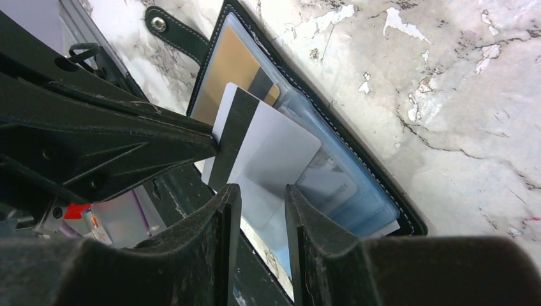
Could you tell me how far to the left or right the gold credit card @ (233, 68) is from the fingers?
1.8 centimetres left
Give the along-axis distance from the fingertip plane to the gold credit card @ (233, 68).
~6.5 centimetres
